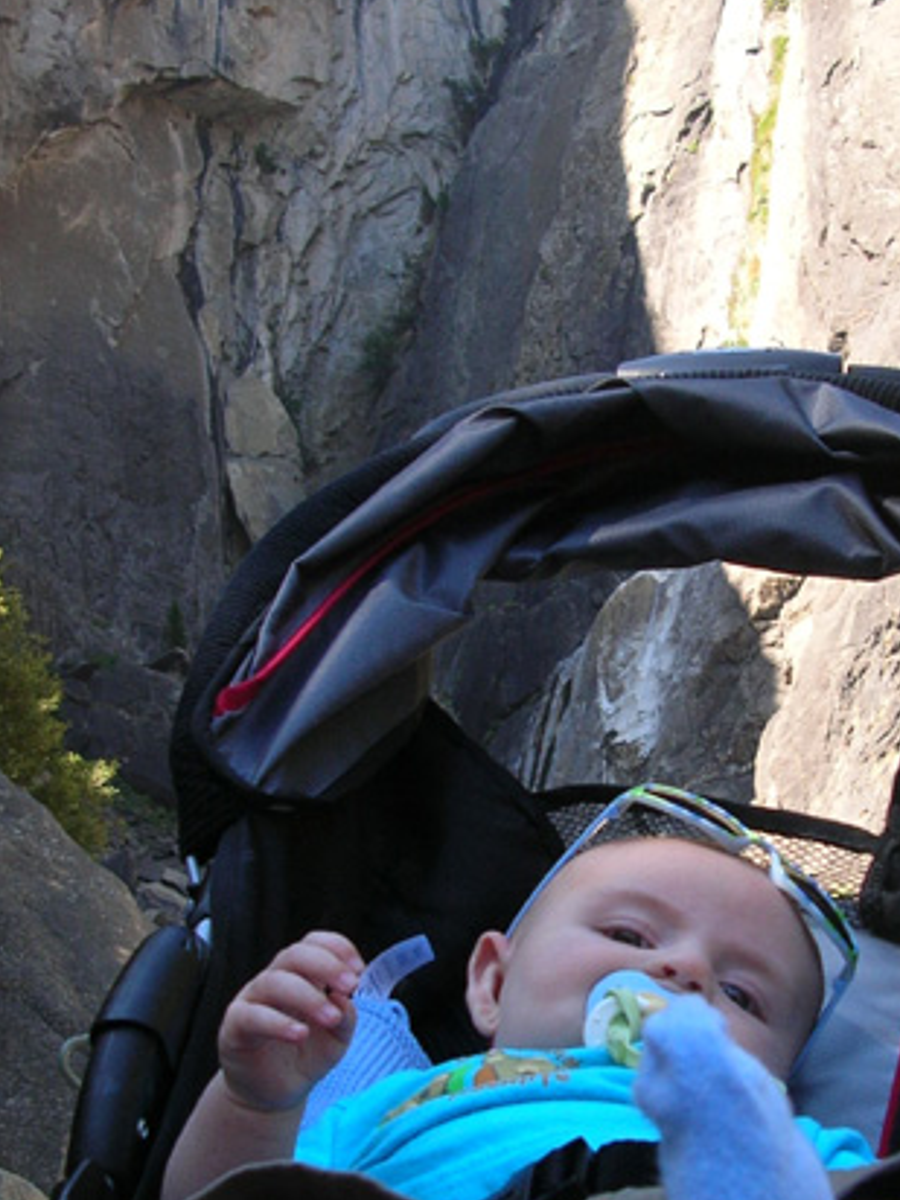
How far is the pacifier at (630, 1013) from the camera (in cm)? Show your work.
Edges: (642, 973), (599, 1057)
Actual span ≈ 9.6 cm
Apparent span = √((642 - 599)² + (1057 - 973)²) = 94 px
Focal length ≈ 1750 px
Depth = focal length · actual span / apparent span = 1750 · 9.6 / 94 = 178.7 cm
